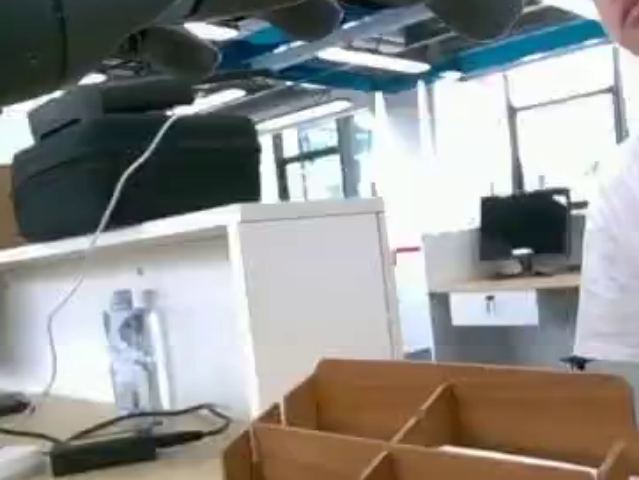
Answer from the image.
From the camera's point of view, is the spot at <192, 300> or the spot at <184, 181> farther away?
Answer:
The spot at <192, 300>
From this vantage point, how far off is the spot at <89, 303>? No need to be exact. Say it as you would aloud.
Answer:
One hundred fifteen centimetres
I want to know how far the spot at <551, 383> is from the camera. No need to be exact. Say it as you would aloud.
Answer:
Thirty-four centimetres
From this vantage point, how far off is the spot at <492, 397>? No need to be exact. Say it as you would aloud.
Answer:
Thirty-six centimetres
Can you measure the spot at <551, 383> to the spot at <269, 319>? No need to be exact. Say it as you would aloud.
Answer:
Thirty-five centimetres
How much is the distance from the spot at <89, 303> to the spot at <176, 321>? No need to be exact. Say it as you would aloud.
Answer:
Twenty-one centimetres
From where this photo was taken, how far away is the spot at <176, 321>? No need to be exact. Say it as you would aloud.
Answer:
One hundred one centimetres
Checking: how far is the spot at <269, 319> from my camera right now? No need to be exact. Say it as you would aloud.
Answer:
Sixty-six centimetres
